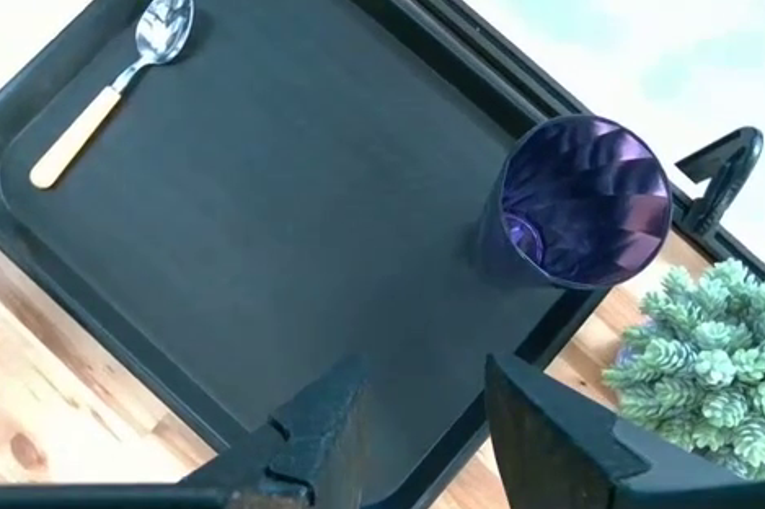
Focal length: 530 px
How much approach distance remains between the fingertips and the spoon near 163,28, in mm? 379 mm
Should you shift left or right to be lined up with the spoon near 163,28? left
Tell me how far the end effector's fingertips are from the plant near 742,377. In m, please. 0.266 m
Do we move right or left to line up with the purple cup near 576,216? right
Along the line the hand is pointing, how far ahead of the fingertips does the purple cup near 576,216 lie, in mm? 256 mm
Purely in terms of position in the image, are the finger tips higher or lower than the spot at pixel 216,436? higher
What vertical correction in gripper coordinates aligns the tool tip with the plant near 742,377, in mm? down by 97 mm
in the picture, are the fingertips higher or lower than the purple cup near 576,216 lower
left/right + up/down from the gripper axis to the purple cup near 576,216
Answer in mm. right by 120 mm, down by 29 mm
